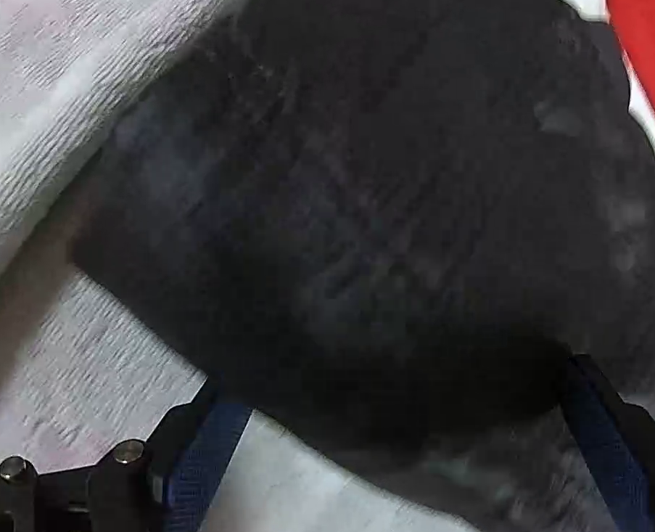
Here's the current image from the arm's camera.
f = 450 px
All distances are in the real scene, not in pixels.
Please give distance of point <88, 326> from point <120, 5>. 10.5 cm
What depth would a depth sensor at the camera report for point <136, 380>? 12.0 cm
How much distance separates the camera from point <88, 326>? 11.6 cm
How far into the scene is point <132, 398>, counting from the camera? 11.8 cm
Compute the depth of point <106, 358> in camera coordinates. 11.7 cm
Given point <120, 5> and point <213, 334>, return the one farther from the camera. point <120, 5>
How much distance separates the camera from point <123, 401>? 11.7 cm
